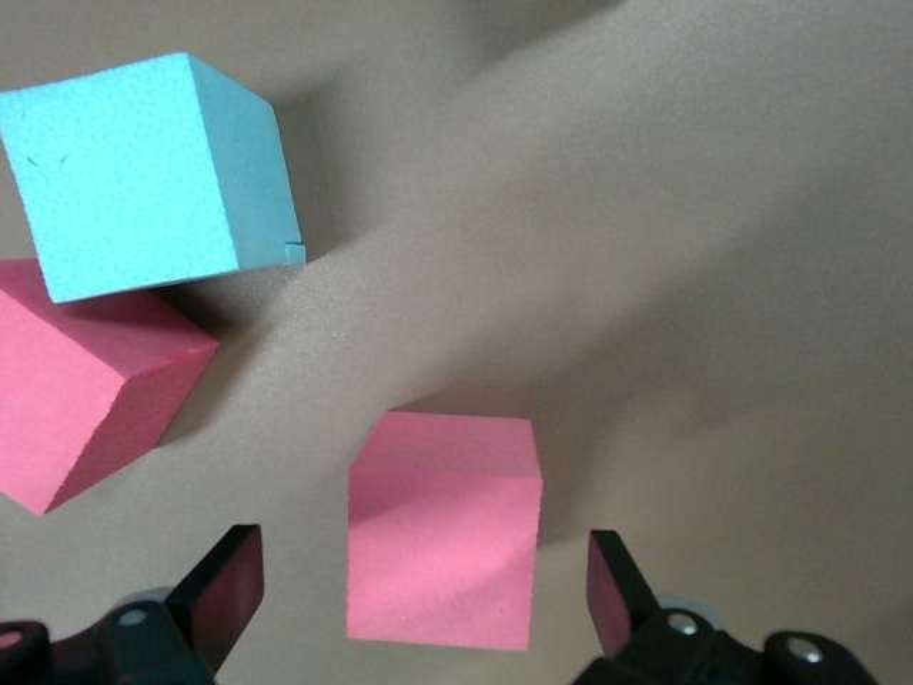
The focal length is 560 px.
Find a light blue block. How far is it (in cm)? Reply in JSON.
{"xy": [144, 171], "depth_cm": 15.3}
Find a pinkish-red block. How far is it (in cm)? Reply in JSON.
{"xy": [445, 551], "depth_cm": 17.3}
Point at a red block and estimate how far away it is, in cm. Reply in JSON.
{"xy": [72, 386], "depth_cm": 16.9}
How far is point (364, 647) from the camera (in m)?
0.251
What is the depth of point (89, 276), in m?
0.160
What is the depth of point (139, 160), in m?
0.153
